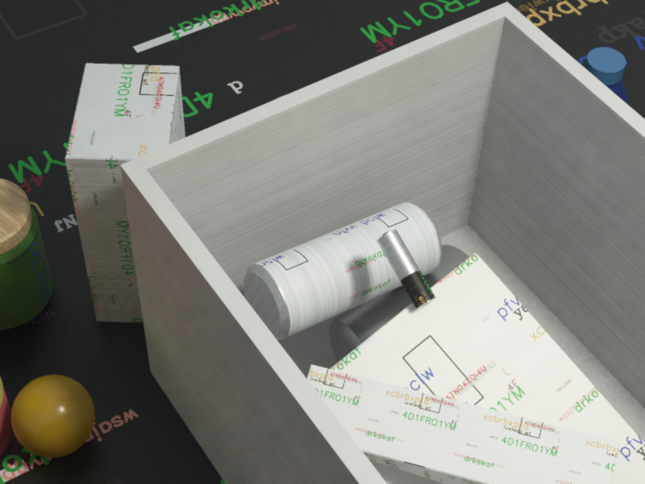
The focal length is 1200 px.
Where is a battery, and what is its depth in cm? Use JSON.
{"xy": [405, 269], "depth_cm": 74.4}
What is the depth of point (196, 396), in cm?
80.0
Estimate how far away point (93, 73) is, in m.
0.836
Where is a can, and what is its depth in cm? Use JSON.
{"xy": [338, 270], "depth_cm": 78.3}
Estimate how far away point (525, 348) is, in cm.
75.0
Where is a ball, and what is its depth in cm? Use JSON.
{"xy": [52, 415], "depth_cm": 80.3}
